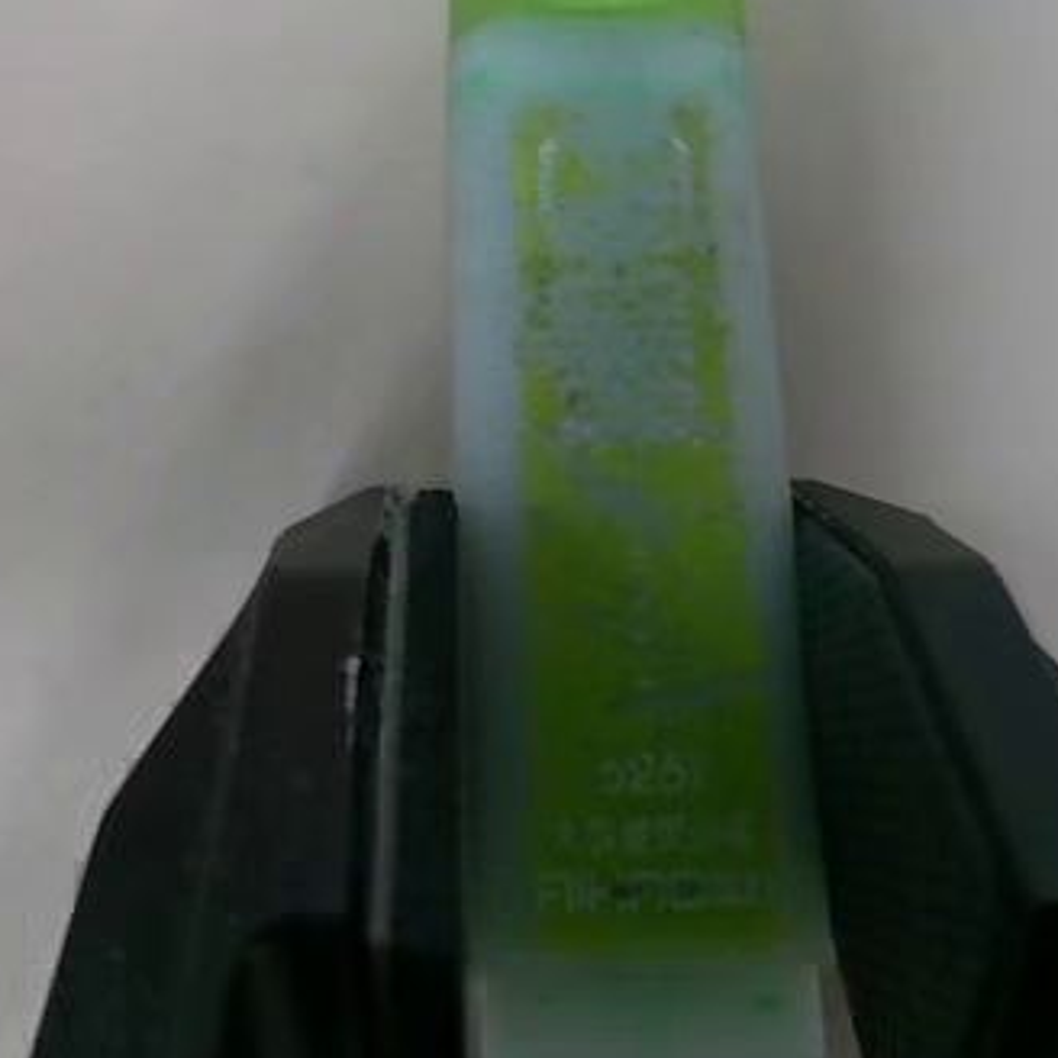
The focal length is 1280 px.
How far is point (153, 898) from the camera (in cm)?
6.0
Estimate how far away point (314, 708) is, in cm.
6.4
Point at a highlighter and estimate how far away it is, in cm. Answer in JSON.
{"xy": [608, 398], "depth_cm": 8.5}
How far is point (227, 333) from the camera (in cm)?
11.0
